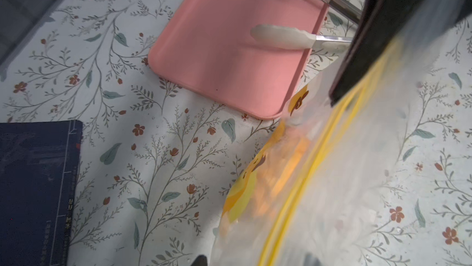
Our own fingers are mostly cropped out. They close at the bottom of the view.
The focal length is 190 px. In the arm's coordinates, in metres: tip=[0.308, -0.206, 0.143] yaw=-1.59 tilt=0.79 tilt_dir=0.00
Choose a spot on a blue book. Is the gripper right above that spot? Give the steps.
Blue book: at (34, 151)
Spot straight below the gripper: (256, 240)
Error right in the image ≈ -0.276 m
Error up in the image ≈ 0.098 m
Image right, in the arm's axes = (cos(yaw), sin(yaw)) = (cos(-1.59), sin(-1.59)) = (-0.019, -1.000)
Image up, in the arm's axes = (-sin(yaw), cos(yaw)) = (1.000, -0.019)
Move = error right × image right + error up × image up = -0.276 × (-0.019, -1.000) + 0.098 × (1.000, -0.019) = (0.103, 0.274) m
Target = tip + move = (0.308, -0.206) + (0.103, 0.274) = (0.411, 0.068) m
Distance to move = √(0.103² + 0.274²) = 0.293 m
Lined up (within 0.02 m)? 0.293 ≥ 0.02, so no
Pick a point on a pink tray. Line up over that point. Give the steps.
Pink tray: at (205, 53)
Spot straight below the gripper: (256, 240)
Error right in the image ≈ -0.076 m
Error up in the image ≈ 0.249 m
Image right, in the arm's axes = (cos(yaw), sin(yaw)) = (cos(-1.59), sin(-1.59)) = (-0.019, -1.000)
Image up, in the arm's axes = (-sin(yaw), cos(yaw)) = (1.000, -0.019)
Move = error right × image right + error up × image up = -0.076 × (-0.019, -1.000) + 0.249 × (1.000, -0.019) = (0.250, 0.071) m
Target = tip + move = (0.308, -0.206) + (0.250, 0.071) = (0.558, -0.135) m
Distance to move = √(0.250² + 0.071²) = 0.260 m
Lined up before the move (within 0.02 m)? 0.260 ≥ 0.02, so no
